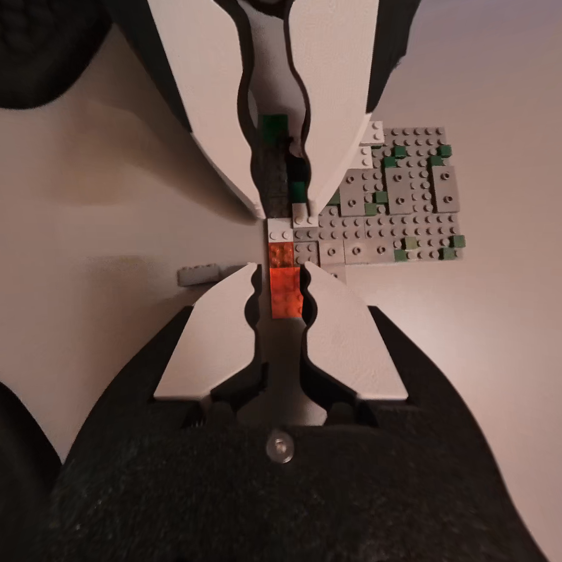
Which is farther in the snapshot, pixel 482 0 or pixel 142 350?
pixel 482 0

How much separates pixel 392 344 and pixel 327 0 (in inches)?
4.14

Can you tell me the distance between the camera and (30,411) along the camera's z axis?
14.1cm

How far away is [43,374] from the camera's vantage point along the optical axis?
0.14 metres

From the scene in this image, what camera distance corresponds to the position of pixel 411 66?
176mm

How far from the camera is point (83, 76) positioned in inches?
6.60

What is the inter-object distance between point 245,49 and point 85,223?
0.14 metres

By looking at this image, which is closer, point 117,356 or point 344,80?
point 344,80

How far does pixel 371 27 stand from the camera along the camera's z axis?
0.235 ft

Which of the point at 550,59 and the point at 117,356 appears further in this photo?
the point at 550,59

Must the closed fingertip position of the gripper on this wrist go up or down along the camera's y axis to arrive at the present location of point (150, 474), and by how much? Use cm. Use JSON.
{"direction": "down", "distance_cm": 4.6}

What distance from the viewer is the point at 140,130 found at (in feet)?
0.54

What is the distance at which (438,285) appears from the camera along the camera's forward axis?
156 millimetres

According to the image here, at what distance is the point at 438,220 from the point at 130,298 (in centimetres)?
20.8

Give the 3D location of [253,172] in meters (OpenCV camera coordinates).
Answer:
(-0.013, -0.052, 0.113)

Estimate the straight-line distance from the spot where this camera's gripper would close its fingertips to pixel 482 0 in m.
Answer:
0.27

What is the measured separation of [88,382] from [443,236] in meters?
0.24

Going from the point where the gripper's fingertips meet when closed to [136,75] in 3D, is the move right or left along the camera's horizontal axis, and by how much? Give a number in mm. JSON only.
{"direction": "left", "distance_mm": 104}

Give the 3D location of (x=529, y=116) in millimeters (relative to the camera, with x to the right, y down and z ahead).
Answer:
(183, -121, 174)

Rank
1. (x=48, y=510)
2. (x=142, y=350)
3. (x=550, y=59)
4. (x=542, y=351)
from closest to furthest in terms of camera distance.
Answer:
(x=142, y=350) < (x=48, y=510) < (x=542, y=351) < (x=550, y=59)

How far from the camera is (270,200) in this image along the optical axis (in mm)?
158

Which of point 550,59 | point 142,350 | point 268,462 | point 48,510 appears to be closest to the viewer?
point 268,462

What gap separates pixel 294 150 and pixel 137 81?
0.12 meters

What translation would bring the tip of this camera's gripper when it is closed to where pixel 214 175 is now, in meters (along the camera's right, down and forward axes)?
(-0.046, -0.064, 0.018)

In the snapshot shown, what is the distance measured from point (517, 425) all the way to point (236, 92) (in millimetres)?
238

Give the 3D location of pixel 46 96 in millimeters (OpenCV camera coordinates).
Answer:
(-159, -126, 161)

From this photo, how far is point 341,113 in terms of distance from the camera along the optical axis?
89mm
